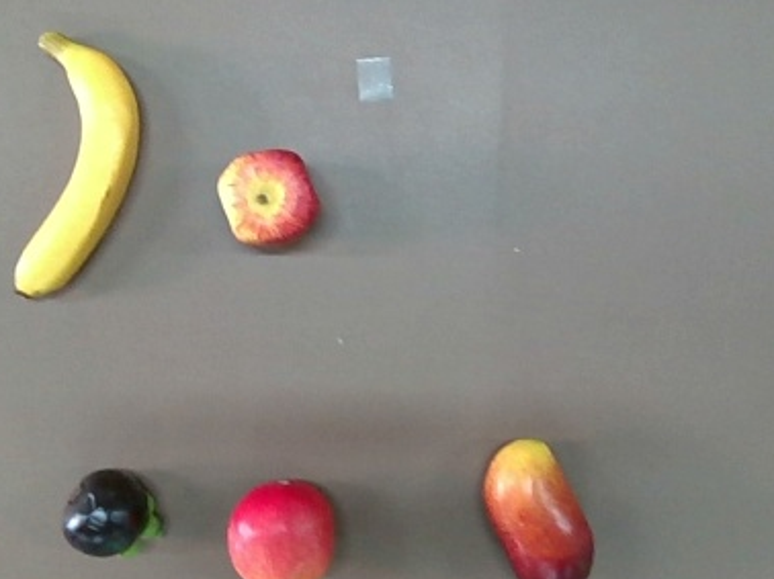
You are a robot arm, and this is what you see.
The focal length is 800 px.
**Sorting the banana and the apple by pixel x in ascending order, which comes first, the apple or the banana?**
The banana

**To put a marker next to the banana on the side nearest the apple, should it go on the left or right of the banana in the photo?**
Right

